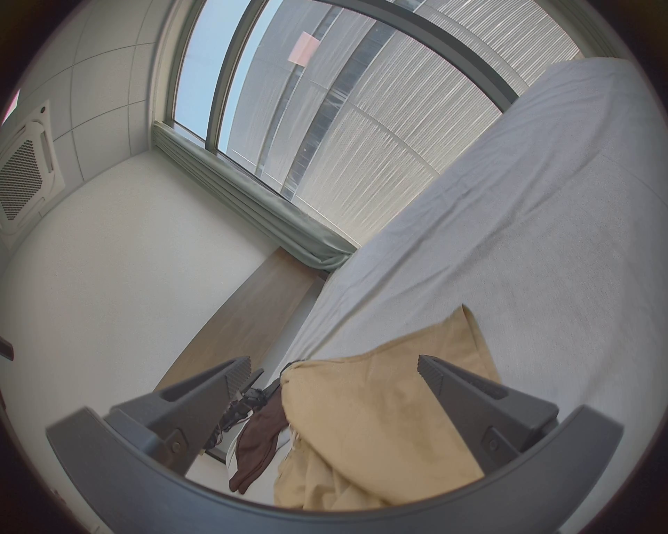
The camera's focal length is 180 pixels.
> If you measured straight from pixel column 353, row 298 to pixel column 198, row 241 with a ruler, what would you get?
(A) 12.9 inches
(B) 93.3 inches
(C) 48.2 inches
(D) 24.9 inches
(C)
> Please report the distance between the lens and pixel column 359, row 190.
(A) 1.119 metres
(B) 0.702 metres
(A)
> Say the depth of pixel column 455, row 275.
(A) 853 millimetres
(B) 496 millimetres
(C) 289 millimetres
(C)
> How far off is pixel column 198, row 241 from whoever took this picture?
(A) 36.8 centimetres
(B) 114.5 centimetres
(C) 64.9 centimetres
(B)
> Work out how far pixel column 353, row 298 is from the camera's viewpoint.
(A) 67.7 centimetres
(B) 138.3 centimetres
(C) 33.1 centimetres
(A)
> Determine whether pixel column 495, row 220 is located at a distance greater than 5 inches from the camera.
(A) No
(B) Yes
(B)
